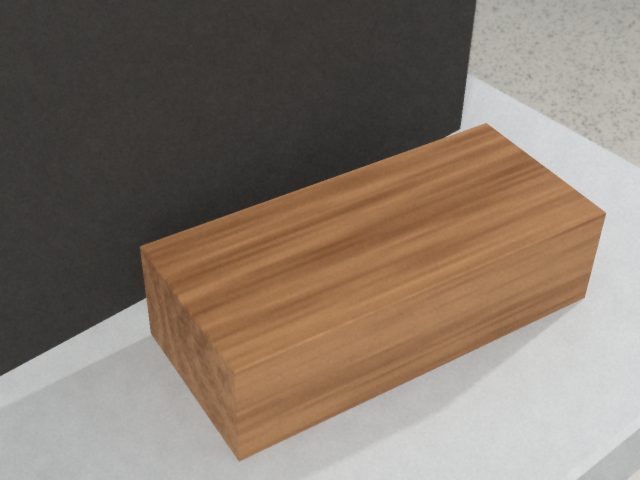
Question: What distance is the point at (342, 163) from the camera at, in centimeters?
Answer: 34.7

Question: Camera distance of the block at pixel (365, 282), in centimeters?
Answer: 26.7

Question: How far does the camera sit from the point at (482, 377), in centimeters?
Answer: 28.9

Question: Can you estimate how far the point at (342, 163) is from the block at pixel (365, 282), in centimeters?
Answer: 8.8

